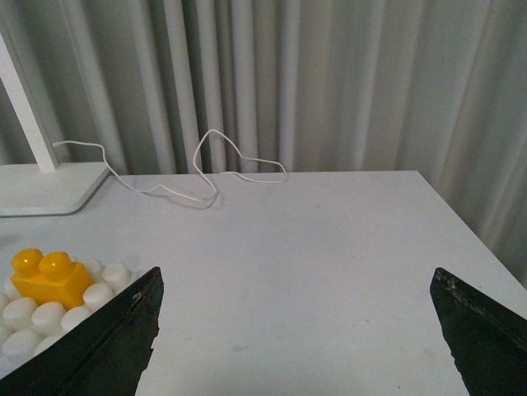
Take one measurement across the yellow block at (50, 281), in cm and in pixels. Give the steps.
Actual span ≈ 5.1 cm
Edges: (47, 301), (56, 251)
Span in the image = √((56 - 47)² + (301 - 251)²) = 51 px
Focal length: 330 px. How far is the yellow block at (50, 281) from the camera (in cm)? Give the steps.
Depth = focal length · actual span / span in the image = 330 · 5.1 / 51 = 33.0 cm
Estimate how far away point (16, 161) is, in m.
0.649
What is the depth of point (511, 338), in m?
0.071
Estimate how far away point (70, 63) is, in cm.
56.7
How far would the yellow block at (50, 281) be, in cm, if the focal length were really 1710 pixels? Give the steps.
Depth = focal length · actual span / span in the image = 1710 · 5.1 / 51 = 171.0 cm
